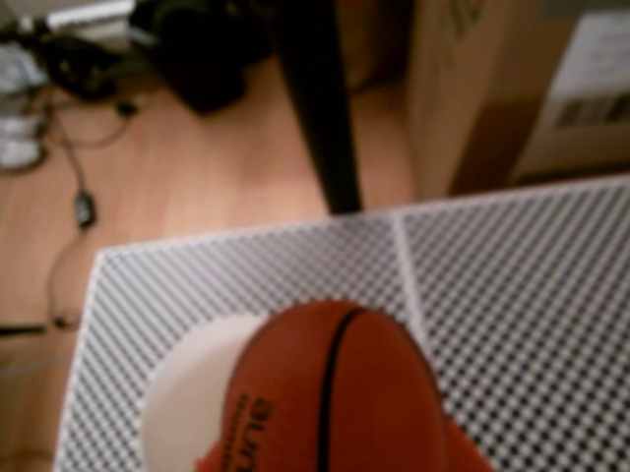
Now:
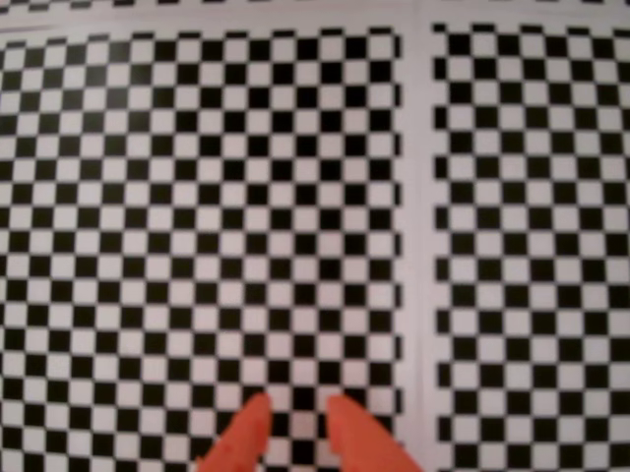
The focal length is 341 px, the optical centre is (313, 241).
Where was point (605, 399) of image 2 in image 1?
out of view
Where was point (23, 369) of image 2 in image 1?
out of view
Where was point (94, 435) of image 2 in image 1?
out of view
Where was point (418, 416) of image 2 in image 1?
out of view
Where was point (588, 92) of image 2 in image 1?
out of view
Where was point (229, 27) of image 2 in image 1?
out of view
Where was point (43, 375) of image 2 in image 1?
out of view
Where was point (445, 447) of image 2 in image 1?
out of view
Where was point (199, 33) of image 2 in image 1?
out of view
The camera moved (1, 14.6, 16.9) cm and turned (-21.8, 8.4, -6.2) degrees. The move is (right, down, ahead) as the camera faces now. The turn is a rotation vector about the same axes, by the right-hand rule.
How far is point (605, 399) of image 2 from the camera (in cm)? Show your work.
Same point in image 1: out of view, so can't triangulate
Depth by eye ≈ 9.0 cm
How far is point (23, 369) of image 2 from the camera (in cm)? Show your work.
Same point in image 1: out of view, so can't triangulate
Depth by eye ≈ 9.3 cm
